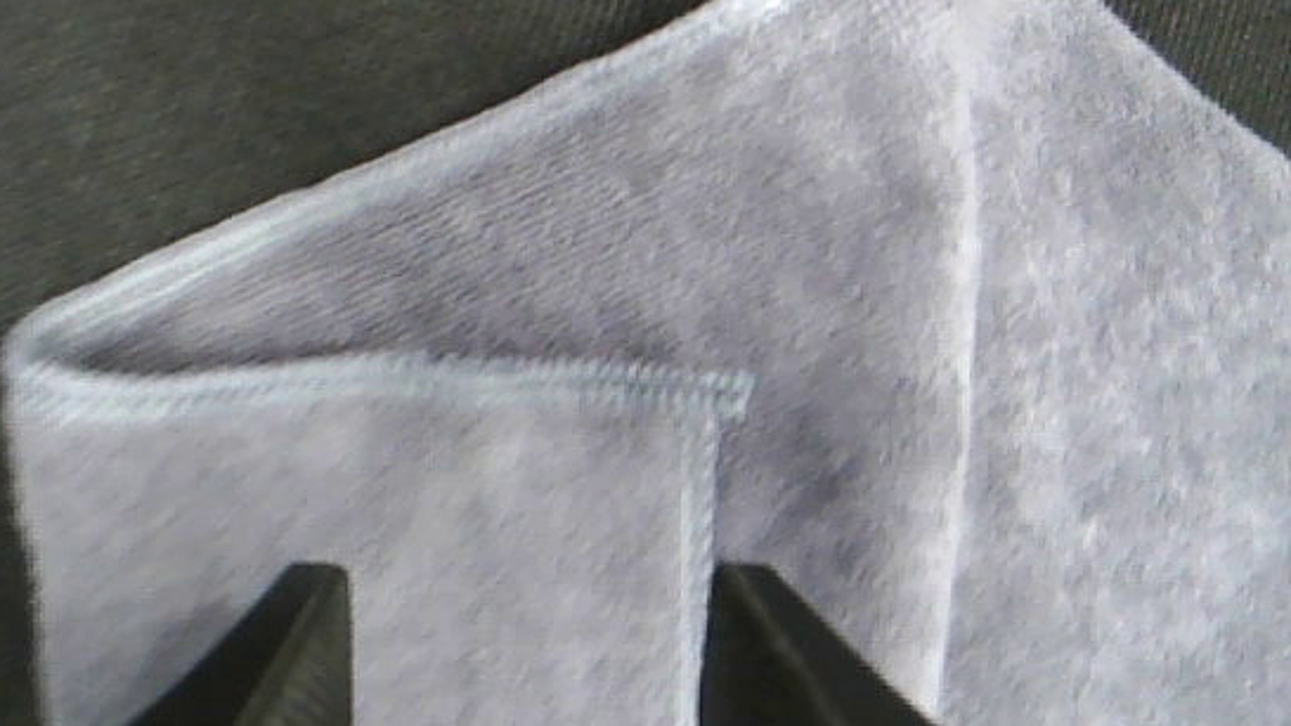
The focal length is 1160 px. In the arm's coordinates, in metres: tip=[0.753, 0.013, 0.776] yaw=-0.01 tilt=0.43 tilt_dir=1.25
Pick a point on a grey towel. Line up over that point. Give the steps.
Grey towel: pixel (899, 199)
Going straight down, the gripper lands at: (480, 582)
Offset right in the image ≈ 0.057 m
Offset up in the image ≈ 0.055 m
Image right, in the arm's axes = (cos(yaw), sin(yaw)) = (cos(-0.01), sin(-0.01)) = (1.000, -0.010)
Image up, in the arm's axes = (-sin(yaw), cos(yaw)) = (0.010, 1.000)
Move = offset right × image right + offset up × image up = 0.057 × (1.000, -0.010) + 0.055 × (0.010, 1.000) = (0.058, 0.054) m
Target = tip + move = (0.753, 0.013) + (0.058, 0.054) = (0.811, 0.067) m
Distance to move = √(0.058² + 0.054²) = 0.079 m
Lined up already (within 0.02 m)? 0.079 ≥ 0.02, so no
